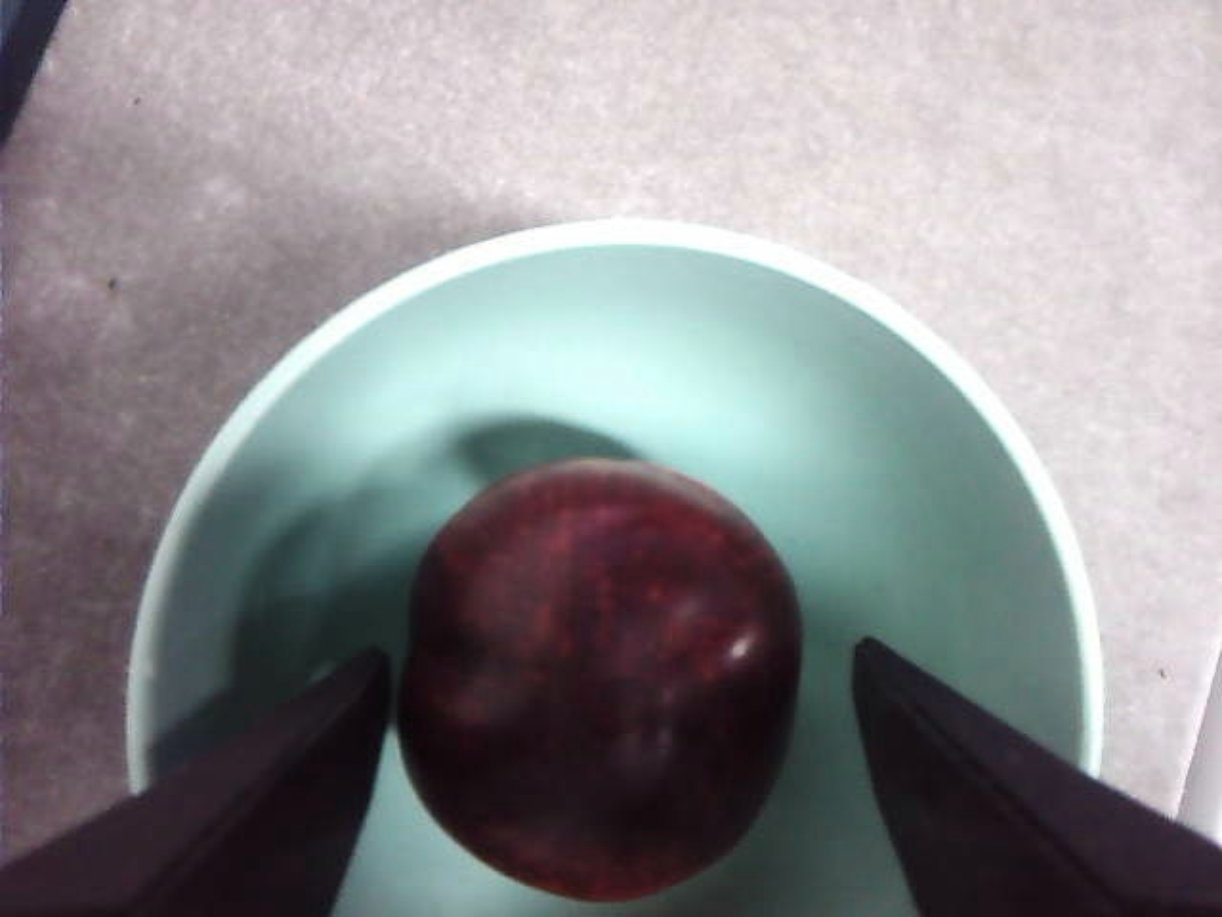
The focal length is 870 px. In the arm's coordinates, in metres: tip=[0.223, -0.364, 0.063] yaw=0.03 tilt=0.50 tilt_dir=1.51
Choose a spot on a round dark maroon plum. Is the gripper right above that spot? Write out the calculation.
Round dark maroon plum: at (598, 679)
Going straight down, the gripper lands at: (632, 668)
Gap right in the image ≈ -0.005 m
Gap up in the image ≈ 0.001 m
Image right, in the arm's axes = (cos(yaw), sin(yaw)) = (cos(0.03), sin(0.03)) = (1.000, 0.030)
Image up, in the arm's axes = (-sin(yaw), cos(yaw)) = (-0.030, 1.000)
Move = gap right · image right + gap up · image up = -0.005 · (1.000, 0.030) + 0.001 · (-0.030, 1.000) = (-0.005, 0.001) m
Goal = tip + move = (0.223, -0.364) + (-0.005, 0.001) = (0.218, -0.363) m
Length of the move = √((-0.005)² + 0.001²) = 0.005 m
Lined up (within 0.02 m)? 0.005 < 0.02, so yes
